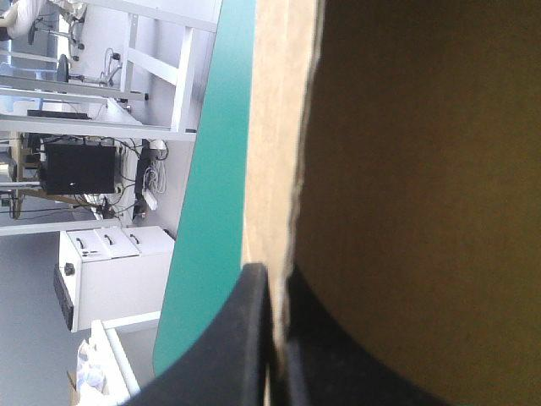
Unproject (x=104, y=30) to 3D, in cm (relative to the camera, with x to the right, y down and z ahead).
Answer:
(-141.5, -131.7, 366.9)

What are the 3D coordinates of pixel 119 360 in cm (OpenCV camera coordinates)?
(-63.8, 77.3, 182.4)

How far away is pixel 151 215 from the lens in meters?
3.260

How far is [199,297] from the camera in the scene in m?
0.575

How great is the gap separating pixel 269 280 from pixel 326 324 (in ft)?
0.079

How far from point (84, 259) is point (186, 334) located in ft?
6.157

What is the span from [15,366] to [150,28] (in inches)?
94.57

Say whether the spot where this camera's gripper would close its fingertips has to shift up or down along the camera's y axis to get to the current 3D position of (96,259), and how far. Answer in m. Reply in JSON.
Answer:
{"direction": "down", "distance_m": 0.389}

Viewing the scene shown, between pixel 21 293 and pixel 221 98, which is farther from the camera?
pixel 21 293

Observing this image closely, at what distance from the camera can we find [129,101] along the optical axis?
3.353 m

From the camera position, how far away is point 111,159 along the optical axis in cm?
316.0

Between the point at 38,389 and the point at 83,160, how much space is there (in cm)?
150.3

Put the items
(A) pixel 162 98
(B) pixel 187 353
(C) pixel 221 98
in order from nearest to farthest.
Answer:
(B) pixel 187 353
(C) pixel 221 98
(A) pixel 162 98

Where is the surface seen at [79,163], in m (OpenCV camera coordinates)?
(-1.355, -0.133, 3.033)

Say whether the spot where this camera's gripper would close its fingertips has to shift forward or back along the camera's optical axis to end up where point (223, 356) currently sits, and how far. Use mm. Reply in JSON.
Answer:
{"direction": "back", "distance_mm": 47}

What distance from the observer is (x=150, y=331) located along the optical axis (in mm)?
2295

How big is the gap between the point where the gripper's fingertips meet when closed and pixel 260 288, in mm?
22

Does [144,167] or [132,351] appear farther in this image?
[144,167]

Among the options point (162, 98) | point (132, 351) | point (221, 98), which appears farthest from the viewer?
point (162, 98)

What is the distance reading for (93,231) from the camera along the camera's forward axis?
269.3cm

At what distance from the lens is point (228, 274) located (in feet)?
1.652

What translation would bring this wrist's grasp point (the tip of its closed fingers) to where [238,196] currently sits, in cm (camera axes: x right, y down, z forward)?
(-3.4, -1.5, 36.2)

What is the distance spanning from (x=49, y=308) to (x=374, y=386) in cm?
369.6

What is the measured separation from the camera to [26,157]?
3.405 m

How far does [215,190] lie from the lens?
1.744 feet

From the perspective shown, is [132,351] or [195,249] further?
[132,351]

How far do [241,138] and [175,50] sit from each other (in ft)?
7.582
